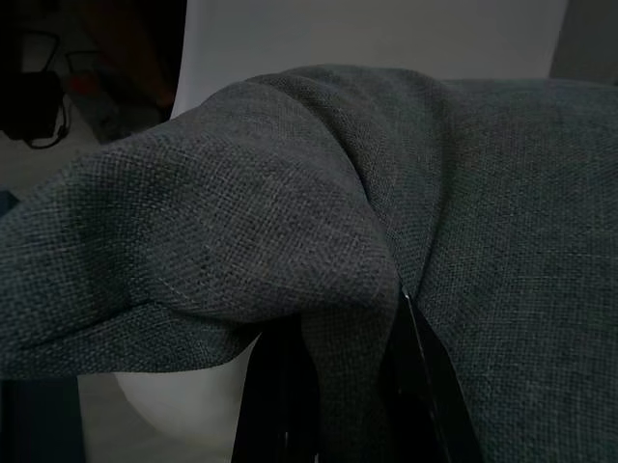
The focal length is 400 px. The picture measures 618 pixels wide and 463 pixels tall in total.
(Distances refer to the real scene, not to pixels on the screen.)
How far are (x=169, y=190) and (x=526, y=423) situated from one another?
78mm

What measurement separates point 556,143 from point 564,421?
0.08 meters

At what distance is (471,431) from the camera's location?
6.4 cm

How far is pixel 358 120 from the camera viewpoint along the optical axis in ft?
0.38

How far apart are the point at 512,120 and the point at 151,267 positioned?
0.12m

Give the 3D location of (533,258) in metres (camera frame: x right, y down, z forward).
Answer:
(0.054, 0.007, 0.098)

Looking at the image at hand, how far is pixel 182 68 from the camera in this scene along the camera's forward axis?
18.71 inches

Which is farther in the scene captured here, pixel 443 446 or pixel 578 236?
pixel 578 236

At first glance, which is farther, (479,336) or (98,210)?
(479,336)

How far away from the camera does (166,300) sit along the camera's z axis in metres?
0.07

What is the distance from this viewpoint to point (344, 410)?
0.07 meters

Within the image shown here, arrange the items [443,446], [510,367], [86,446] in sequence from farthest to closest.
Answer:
[86,446] > [510,367] > [443,446]

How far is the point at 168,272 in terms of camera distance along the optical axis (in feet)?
0.21

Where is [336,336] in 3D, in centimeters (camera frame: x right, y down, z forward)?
(0.4, 1.8, 6.8)

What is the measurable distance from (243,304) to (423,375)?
3.3cm

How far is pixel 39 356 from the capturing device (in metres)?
0.06

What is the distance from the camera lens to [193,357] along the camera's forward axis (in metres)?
0.07

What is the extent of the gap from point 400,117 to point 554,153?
0.05 m

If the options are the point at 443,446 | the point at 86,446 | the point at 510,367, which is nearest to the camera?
the point at 443,446

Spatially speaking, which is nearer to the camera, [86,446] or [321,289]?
[321,289]

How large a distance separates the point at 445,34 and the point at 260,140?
0.45 meters

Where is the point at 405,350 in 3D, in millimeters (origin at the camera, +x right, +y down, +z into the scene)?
(16, 22, 71)

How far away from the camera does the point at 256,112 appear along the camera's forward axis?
0.342 feet
